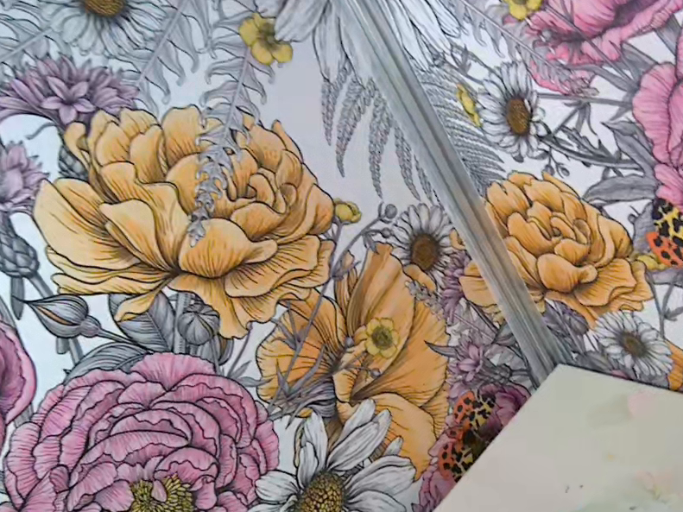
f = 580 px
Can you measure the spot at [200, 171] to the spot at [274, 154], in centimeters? 9.9 centimeters
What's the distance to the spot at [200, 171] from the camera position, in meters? 0.763 meters
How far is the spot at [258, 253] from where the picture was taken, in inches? 31.3 inches
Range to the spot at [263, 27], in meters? 0.794 meters
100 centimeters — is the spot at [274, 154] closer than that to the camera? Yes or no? Yes
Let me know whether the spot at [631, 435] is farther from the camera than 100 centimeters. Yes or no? No
